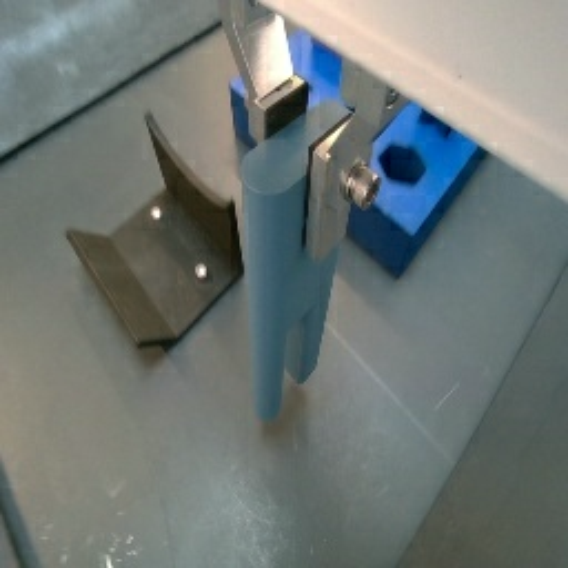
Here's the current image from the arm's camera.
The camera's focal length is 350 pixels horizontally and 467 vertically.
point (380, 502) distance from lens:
0.24 m.
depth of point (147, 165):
0.39 m.
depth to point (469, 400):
0.27 m.
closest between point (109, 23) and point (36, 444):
Point (36, 444).
